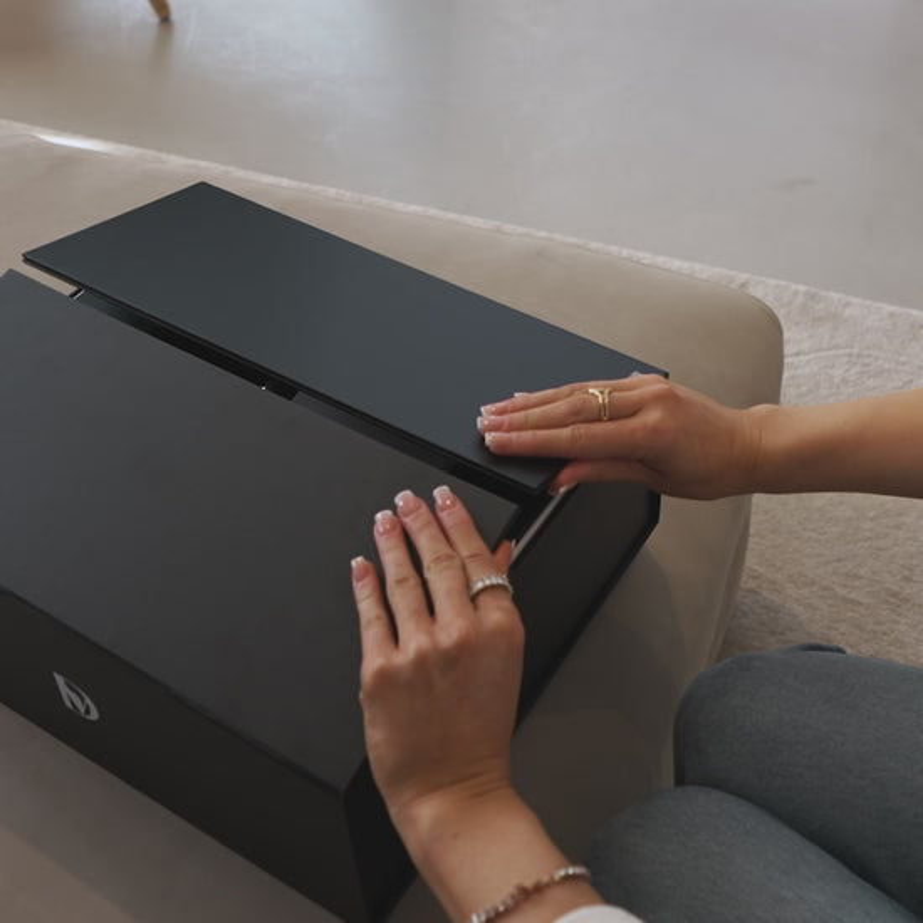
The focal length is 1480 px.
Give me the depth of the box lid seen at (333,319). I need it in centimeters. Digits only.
87.3
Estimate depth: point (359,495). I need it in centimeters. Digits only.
77.3
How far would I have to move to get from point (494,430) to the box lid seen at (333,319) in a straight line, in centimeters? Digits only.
14.2
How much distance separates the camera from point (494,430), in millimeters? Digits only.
789
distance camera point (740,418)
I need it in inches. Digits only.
34.0
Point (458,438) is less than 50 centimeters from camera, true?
Nope
